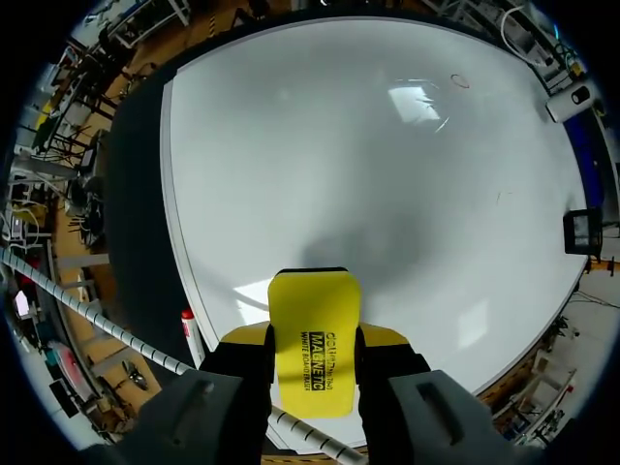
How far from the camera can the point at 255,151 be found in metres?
0.165

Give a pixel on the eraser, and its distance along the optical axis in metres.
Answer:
(312, 343), 0.089 metres

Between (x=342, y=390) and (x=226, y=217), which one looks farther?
(x=226, y=217)

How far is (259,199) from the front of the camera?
0.165 metres

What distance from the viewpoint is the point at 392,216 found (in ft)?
0.530

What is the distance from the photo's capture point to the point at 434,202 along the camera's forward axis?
0.525 ft

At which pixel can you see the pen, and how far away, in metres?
(189,325), 0.164 metres

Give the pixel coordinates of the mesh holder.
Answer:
[578, 233]

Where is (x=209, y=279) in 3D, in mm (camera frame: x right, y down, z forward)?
(-97, 39, 167)

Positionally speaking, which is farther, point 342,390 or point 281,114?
point 281,114

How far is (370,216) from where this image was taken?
16.2 cm

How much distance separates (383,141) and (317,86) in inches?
3.44

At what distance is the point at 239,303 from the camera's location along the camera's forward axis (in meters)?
0.166

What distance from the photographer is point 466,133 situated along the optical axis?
15.8 cm

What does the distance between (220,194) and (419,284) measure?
195mm

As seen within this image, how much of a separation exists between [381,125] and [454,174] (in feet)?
0.284

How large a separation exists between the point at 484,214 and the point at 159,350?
411 millimetres

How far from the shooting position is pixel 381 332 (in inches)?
3.37

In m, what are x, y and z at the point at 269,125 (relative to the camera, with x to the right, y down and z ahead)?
(-0.042, -0.103, 0.165)
